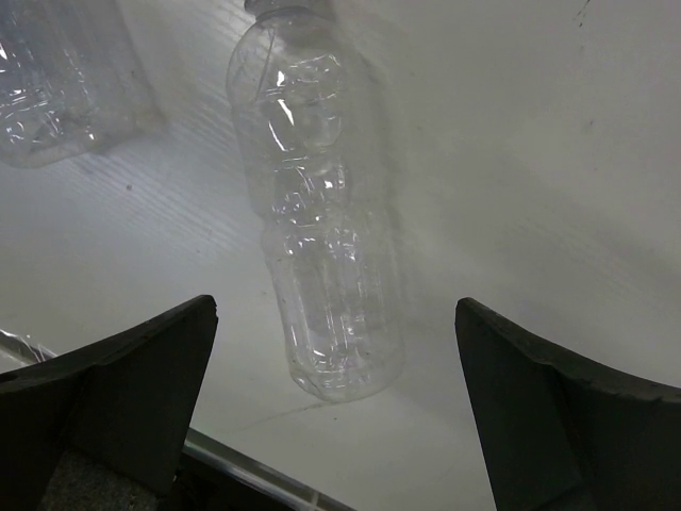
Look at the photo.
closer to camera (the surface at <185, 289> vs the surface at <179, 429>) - The surface at <179, 429>
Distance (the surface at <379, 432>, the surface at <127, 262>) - 196 mm
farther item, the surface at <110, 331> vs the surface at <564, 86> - The surface at <110, 331>
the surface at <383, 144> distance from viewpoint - 224 mm
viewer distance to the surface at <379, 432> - 281 mm
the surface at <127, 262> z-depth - 253 mm
